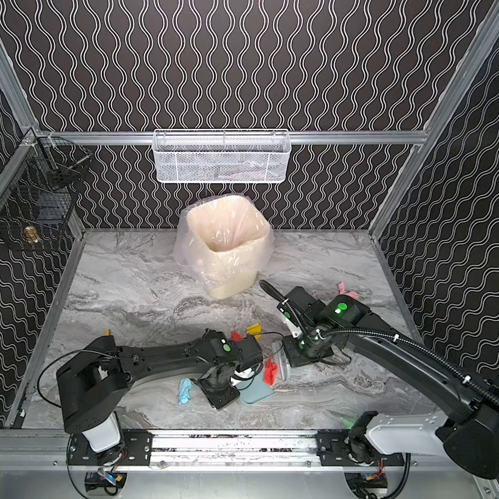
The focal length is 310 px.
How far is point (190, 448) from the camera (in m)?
0.773
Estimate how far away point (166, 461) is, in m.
0.748
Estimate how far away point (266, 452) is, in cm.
76.6
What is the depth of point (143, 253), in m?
1.160
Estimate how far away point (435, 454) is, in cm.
51.5
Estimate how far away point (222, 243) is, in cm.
100.3
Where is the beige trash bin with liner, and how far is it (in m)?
(224, 242), 0.998 m
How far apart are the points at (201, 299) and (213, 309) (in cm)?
5.4
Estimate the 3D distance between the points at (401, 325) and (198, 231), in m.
0.705
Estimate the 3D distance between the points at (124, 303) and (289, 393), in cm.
57.4
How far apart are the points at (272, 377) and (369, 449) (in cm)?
27.3
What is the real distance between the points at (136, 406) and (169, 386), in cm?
9.9
